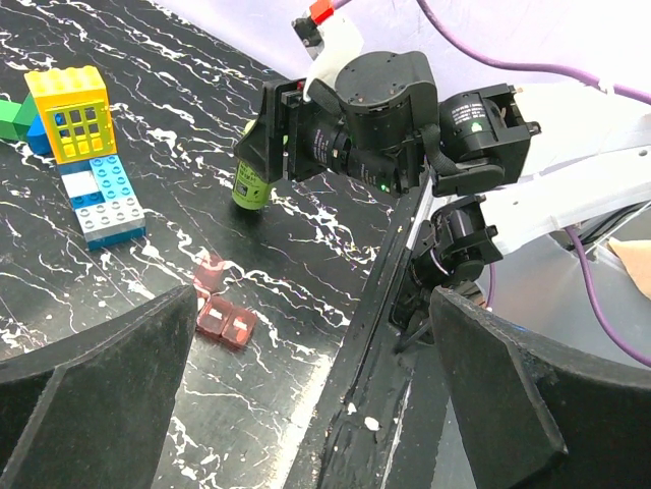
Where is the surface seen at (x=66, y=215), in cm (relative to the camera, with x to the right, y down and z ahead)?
(-29.4, -3.8, 46.1)

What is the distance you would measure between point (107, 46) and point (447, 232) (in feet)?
1.93

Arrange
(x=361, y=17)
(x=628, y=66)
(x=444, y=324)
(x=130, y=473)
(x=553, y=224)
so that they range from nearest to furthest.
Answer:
(x=130, y=473) → (x=444, y=324) → (x=553, y=224) → (x=628, y=66) → (x=361, y=17)

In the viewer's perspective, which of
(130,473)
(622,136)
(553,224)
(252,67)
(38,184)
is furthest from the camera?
(252,67)

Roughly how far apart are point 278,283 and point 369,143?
24.8 centimetres

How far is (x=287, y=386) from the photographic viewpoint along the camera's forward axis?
1.455 ft

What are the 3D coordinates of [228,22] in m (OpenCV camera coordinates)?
(-0.163, -0.407, 0.716)

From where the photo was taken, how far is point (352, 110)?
0.29 m

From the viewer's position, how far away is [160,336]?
11.4 cm

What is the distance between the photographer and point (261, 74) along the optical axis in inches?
27.71

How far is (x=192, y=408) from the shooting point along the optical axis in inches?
15.83

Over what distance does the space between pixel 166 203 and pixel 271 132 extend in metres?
0.21

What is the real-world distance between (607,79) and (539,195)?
0.445 feet

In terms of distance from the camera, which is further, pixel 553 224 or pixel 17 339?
pixel 553 224

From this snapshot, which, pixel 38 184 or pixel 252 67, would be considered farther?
pixel 252 67

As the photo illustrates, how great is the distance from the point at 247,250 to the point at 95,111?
0.23 meters

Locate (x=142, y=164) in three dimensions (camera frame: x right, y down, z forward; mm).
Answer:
(-234, -111, 529)

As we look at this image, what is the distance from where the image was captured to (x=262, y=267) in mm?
509

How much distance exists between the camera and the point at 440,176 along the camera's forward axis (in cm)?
32.3

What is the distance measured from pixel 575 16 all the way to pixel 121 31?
67.4cm

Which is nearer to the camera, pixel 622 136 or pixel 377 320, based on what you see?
pixel 622 136

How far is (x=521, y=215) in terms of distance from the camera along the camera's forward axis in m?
0.43

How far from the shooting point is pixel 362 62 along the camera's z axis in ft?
0.97
